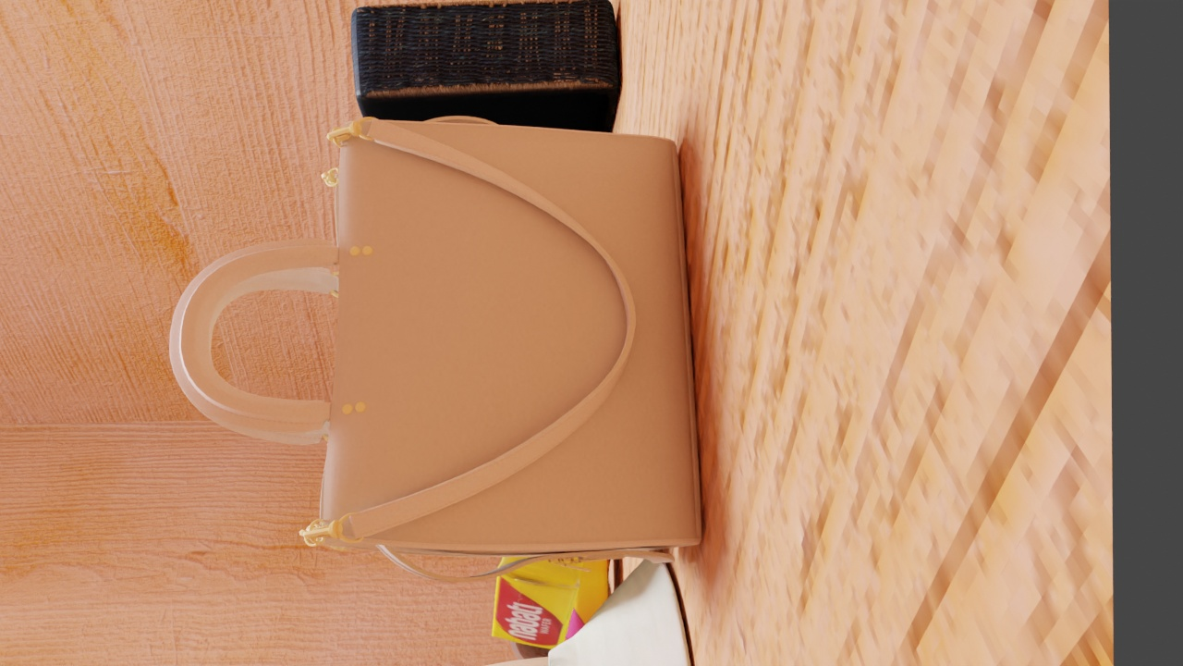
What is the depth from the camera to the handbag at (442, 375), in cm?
34.8
